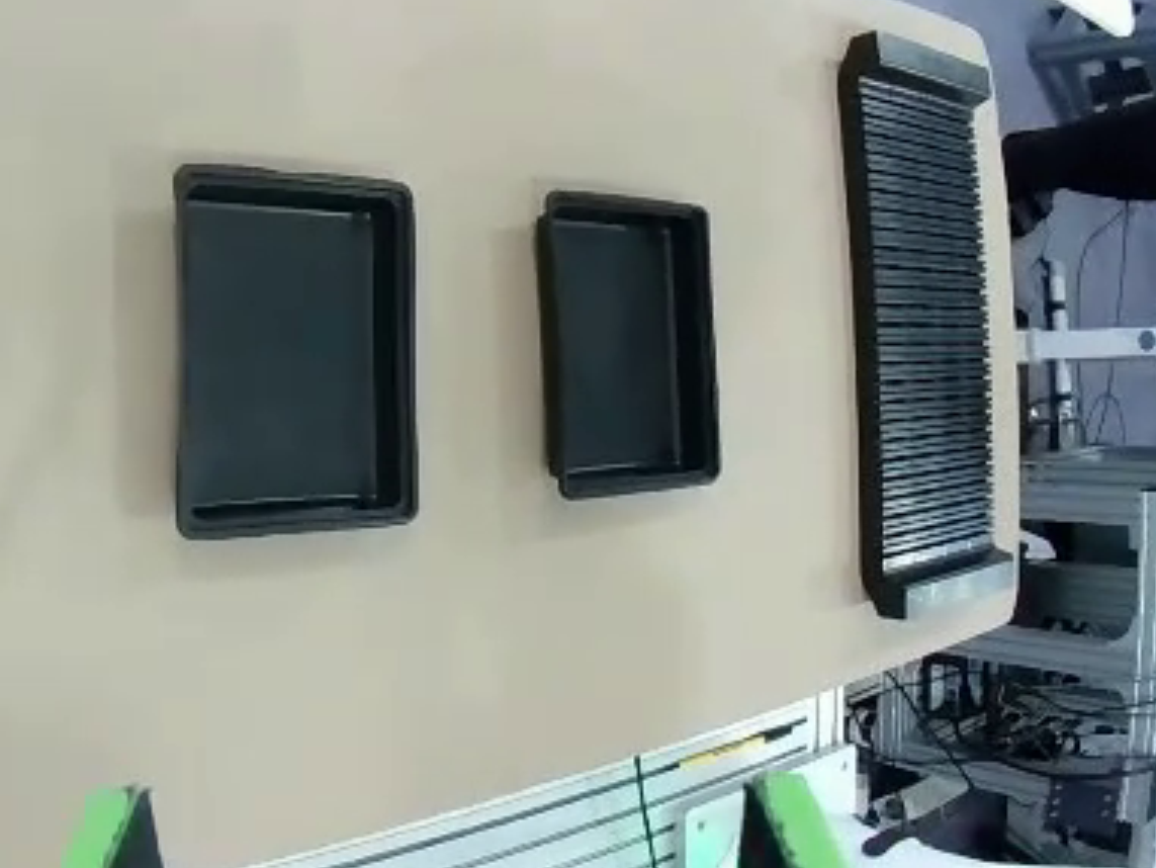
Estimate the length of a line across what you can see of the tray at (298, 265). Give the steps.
True size ≈ 18.8 cm
Edge pixels: (297, 174), (297, 529)
Apparent size = 529 − 174 = 355 px
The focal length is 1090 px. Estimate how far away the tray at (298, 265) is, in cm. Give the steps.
Distance = focal length × true size ÷ apparent size = 1090 × 18.8 ÷ 355 = 57.7 cm
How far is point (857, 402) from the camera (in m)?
0.85
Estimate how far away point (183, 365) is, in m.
0.54
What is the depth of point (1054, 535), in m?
2.03
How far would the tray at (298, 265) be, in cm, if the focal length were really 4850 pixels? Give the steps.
Distance = focal length × true size ÷ apparent size = 4850 × 18.8 ÷ 355 = 256.8 cm
